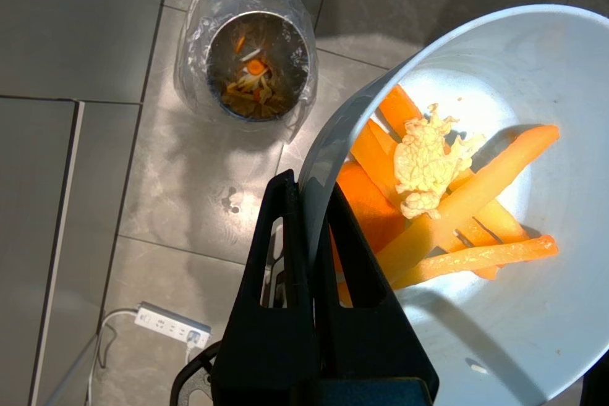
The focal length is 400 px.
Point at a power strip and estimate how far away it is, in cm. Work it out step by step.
Pixel: (156, 317)
Edges: (137, 312), (208, 339)
Size in pixels = √((208 - 137)² + (339 - 312)²) = 76 px
Actual size ≈ 20.8 cm
Distance = focal length · actual size / size in pixels = 400 · 20.8 / 76 = 109.5 cm
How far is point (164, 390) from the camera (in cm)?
119.6
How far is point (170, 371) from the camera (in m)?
1.179
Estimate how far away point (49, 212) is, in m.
0.578
